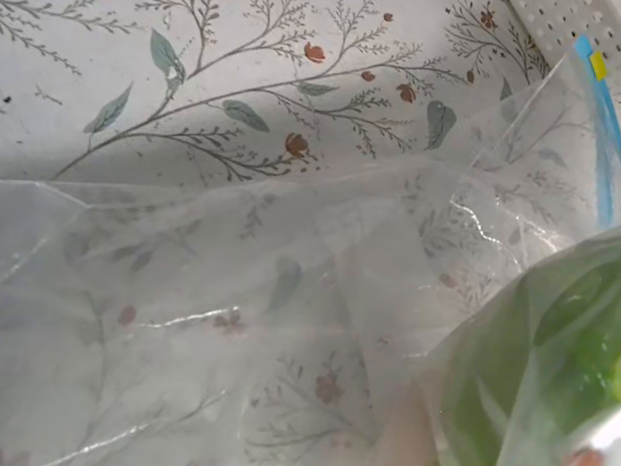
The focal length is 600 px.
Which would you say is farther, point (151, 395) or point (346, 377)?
point (346, 377)

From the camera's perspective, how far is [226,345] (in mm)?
272

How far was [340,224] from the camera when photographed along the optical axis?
0.30m

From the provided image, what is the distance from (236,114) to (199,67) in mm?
26

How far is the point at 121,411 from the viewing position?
255 millimetres

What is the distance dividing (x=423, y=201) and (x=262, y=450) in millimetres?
139

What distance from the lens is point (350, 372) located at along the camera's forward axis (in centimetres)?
28.6

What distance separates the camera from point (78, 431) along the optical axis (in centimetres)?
24.9

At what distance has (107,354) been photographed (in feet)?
0.85

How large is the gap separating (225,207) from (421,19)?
17.0 cm

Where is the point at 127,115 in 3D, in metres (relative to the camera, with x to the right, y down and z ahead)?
(-0.073, -0.048, 0.287)

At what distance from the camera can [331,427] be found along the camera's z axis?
0.906 feet

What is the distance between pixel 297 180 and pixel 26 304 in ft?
0.37

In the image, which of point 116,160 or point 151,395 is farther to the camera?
point 116,160

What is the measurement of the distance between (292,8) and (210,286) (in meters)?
0.15

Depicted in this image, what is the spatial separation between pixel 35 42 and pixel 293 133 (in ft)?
0.35

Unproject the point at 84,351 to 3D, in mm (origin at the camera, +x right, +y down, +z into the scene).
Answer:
(-77, 40, 257)

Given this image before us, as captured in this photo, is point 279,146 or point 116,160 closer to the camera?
point 116,160

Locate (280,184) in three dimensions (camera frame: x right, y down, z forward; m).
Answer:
(-0.011, -0.022, 0.299)

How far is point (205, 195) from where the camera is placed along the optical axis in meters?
0.29

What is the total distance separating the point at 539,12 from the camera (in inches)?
14.44

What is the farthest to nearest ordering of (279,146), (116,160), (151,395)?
1. (279,146)
2. (116,160)
3. (151,395)

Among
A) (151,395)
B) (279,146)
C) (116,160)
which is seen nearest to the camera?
(151,395)
